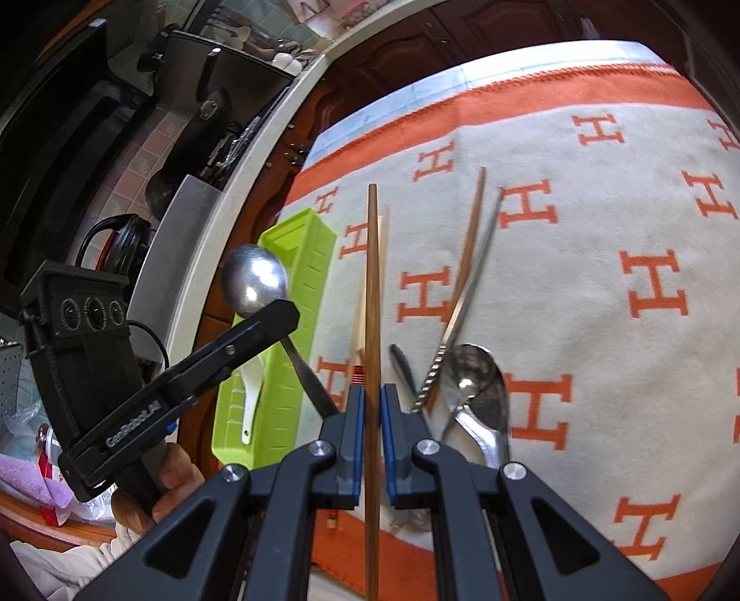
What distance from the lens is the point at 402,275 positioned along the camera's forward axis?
237 mm

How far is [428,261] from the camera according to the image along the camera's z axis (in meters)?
0.22

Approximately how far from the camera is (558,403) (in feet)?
0.43

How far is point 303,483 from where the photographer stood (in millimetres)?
63

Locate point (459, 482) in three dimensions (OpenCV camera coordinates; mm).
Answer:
(23, 43, 63)

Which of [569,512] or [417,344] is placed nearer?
[569,512]

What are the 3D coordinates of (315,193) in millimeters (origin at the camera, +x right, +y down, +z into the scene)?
(-85, -192, 397)

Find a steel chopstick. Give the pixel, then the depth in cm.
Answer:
(481, 258), 19.2 cm

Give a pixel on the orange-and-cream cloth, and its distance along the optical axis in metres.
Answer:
(601, 208), 0.138 metres

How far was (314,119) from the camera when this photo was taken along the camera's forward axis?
584 mm

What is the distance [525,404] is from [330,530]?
193 millimetres

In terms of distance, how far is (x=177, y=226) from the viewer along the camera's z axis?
41.0cm

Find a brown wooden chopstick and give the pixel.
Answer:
[372, 287]

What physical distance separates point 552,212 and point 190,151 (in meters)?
0.78

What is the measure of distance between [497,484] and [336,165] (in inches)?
17.23

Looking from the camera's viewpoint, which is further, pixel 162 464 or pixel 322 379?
pixel 322 379

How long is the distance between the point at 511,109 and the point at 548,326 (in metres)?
0.23

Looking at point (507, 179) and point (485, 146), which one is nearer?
point (507, 179)

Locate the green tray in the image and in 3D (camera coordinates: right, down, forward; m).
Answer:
(307,297), at (-0.065, -0.022, 0.282)

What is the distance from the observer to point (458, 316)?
0.19 meters

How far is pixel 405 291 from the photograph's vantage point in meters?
0.23
